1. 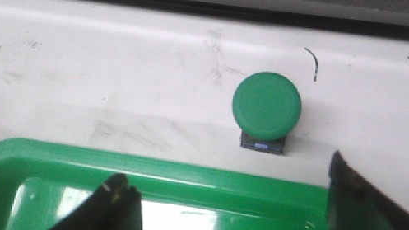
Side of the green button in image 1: right.
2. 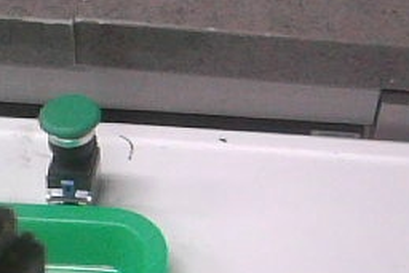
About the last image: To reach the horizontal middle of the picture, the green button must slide right.
